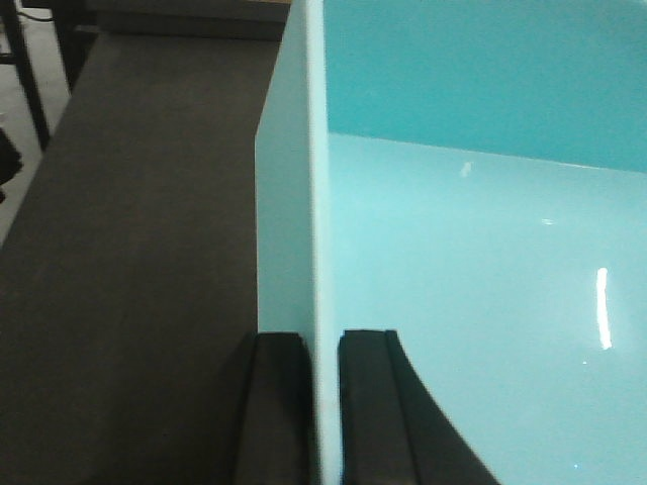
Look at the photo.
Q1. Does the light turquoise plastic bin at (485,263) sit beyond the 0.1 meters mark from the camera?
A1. Yes

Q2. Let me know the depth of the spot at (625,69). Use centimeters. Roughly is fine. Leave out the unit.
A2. 23

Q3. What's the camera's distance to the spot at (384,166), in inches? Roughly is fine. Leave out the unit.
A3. 10

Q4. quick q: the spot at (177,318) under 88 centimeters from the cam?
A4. Yes

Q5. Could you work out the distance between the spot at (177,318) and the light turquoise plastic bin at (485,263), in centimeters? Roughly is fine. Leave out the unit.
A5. 40

